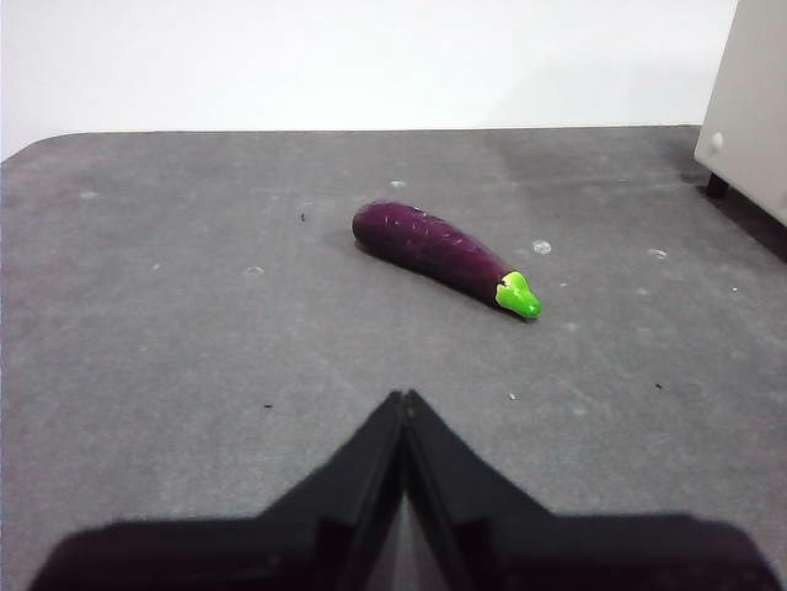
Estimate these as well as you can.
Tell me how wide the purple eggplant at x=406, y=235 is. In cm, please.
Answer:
3.8cm
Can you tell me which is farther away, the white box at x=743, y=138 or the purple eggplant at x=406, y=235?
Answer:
The white box
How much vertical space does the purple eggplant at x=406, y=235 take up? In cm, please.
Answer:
3.9cm
